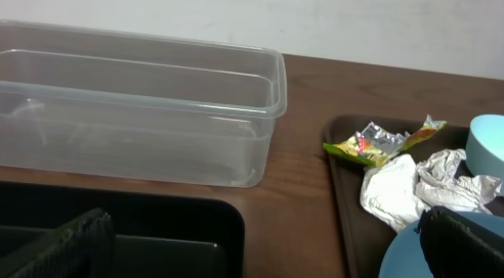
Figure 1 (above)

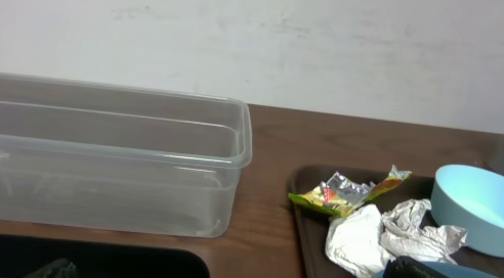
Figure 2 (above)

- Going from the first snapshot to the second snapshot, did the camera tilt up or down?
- up
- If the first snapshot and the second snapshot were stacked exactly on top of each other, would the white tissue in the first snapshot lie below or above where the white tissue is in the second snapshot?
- above
